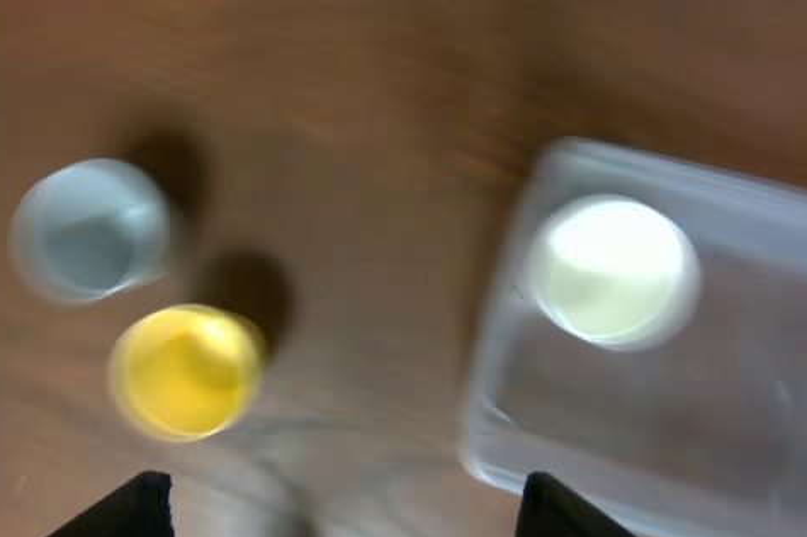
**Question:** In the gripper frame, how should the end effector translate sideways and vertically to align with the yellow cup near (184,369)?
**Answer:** left 10.1 cm, down 12.5 cm

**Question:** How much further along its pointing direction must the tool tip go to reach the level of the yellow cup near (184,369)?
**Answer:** 23.7 cm

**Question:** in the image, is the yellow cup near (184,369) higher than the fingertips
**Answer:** yes

